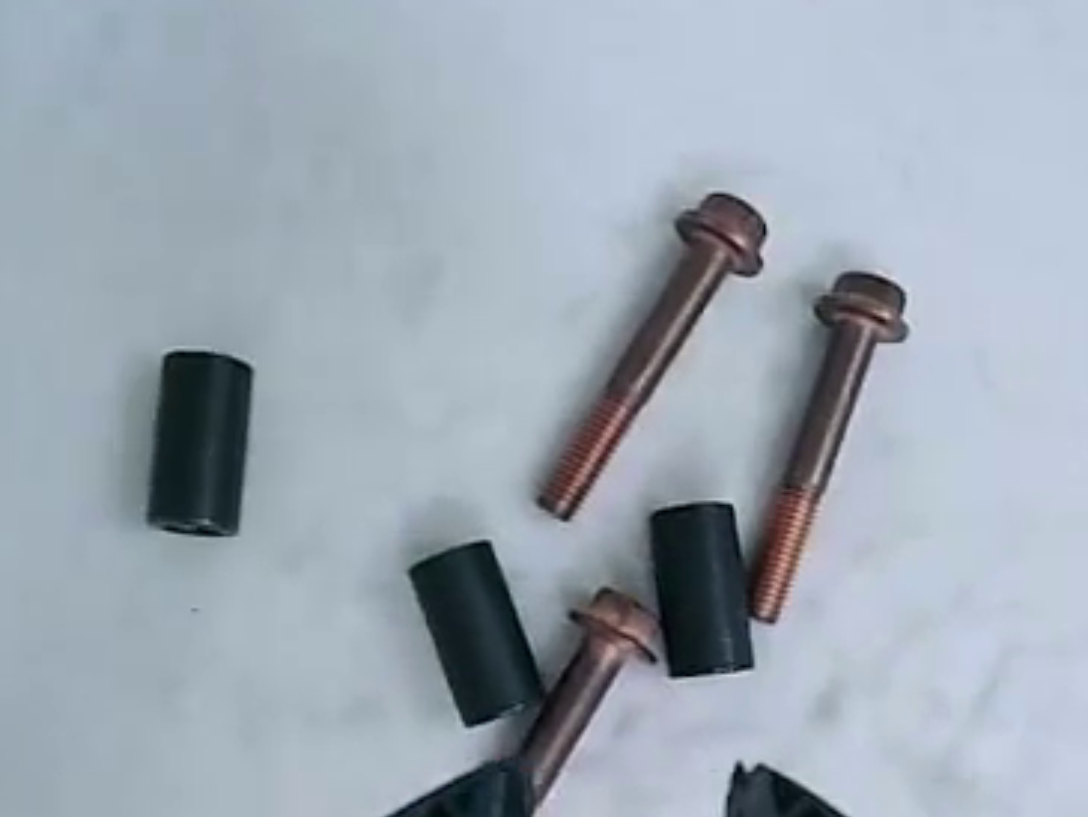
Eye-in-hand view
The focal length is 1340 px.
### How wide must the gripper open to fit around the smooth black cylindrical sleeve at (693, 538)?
1.8cm

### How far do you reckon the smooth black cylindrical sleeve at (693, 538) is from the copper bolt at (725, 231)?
6.1cm

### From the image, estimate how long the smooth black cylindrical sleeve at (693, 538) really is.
3.3cm

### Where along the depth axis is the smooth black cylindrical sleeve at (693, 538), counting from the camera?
26.1cm

